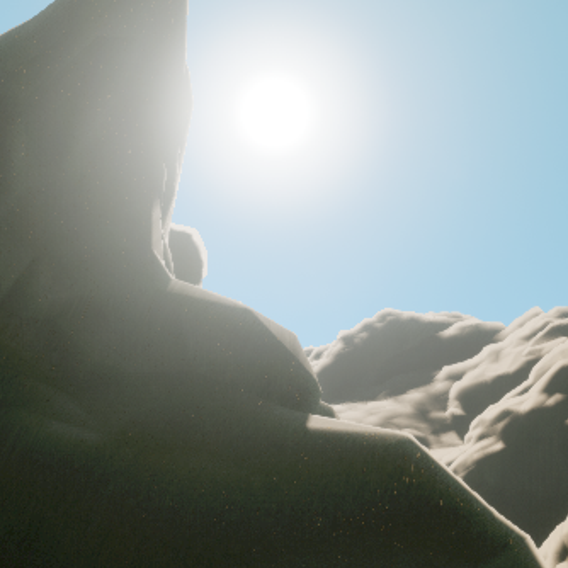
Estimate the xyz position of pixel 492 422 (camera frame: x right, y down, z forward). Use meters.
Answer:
(17.87, 12.35, 47.93)

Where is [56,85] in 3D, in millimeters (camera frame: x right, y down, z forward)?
(-1724, -1452, 4208)

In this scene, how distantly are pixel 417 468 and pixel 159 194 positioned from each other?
297 centimetres

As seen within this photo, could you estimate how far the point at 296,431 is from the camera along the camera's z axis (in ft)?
10.7

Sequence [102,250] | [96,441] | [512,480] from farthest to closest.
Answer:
1. [512,480]
2. [102,250]
3. [96,441]

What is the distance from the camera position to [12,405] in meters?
3.40

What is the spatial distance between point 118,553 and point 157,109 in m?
3.29

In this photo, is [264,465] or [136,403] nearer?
[264,465]

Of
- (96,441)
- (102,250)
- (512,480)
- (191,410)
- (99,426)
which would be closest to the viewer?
(96,441)

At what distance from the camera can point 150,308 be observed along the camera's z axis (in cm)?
425

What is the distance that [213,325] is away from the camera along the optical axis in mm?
4201

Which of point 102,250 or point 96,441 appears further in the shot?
point 102,250

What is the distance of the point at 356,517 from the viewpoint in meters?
2.66

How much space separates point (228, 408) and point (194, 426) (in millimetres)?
275

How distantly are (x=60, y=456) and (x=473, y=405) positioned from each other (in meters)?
69.7

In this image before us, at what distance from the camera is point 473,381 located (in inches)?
2736

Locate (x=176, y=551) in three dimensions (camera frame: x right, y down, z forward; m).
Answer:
(-0.58, 1.45, 2.71)

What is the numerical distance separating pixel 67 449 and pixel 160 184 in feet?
7.71

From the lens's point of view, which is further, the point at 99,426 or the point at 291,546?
the point at 99,426

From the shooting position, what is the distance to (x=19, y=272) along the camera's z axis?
450cm

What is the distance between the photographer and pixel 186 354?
4.07 meters

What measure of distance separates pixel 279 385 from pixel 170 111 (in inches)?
95.0

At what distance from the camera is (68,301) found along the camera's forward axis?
4346 millimetres
